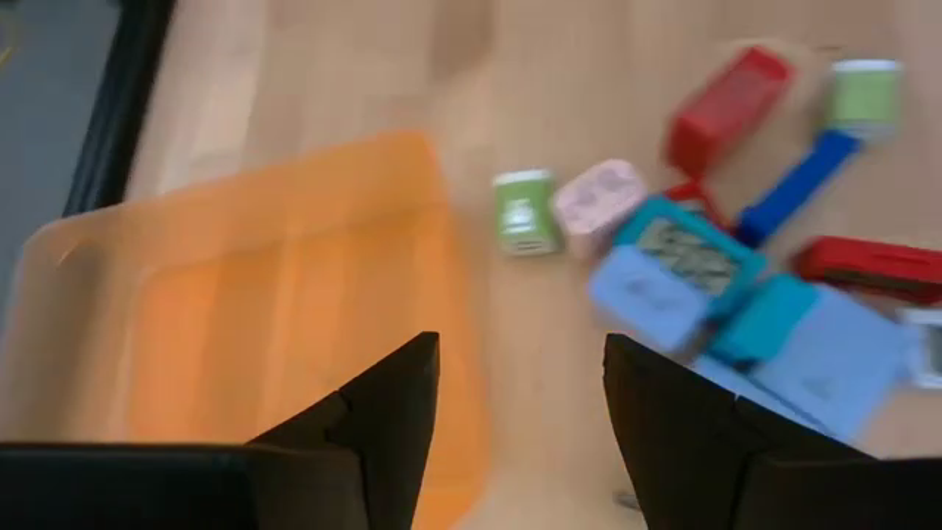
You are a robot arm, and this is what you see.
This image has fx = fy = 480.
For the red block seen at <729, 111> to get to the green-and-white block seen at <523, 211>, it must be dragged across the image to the left.
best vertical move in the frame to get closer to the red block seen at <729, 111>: up
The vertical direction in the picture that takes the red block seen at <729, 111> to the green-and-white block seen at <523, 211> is down.
